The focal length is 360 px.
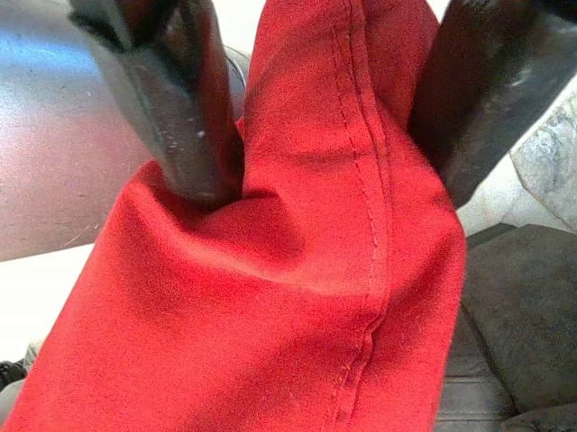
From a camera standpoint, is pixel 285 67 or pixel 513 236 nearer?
pixel 285 67

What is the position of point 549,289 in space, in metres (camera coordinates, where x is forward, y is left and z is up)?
(0.444, -0.326, -0.089)

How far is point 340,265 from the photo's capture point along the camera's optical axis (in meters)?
0.069

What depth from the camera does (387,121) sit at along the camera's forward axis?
0.069m

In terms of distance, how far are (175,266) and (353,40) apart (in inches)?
2.49

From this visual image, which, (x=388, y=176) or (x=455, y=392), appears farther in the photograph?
(x=455, y=392)

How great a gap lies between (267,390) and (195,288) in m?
0.027

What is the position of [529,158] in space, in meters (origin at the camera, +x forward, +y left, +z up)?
(0.650, -0.441, 0.112)

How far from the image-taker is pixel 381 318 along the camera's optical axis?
71 millimetres

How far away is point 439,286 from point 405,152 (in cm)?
2.7

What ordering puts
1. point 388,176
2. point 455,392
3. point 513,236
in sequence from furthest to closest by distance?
point 513,236 → point 455,392 → point 388,176

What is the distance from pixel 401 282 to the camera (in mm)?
69

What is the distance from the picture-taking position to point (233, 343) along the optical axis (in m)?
0.077

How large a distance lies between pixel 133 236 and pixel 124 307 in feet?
0.055

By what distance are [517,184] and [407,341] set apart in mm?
731

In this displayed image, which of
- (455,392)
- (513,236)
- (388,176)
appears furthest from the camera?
(513,236)

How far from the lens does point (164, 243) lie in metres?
0.080

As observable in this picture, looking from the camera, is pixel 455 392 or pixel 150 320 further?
pixel 455 392

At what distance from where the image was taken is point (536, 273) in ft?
1.583

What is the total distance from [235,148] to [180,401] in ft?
0.184

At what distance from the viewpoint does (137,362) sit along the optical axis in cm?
8.0

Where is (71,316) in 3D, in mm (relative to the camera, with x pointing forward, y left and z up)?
(85, 53, -24)

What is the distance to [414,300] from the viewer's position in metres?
0.069
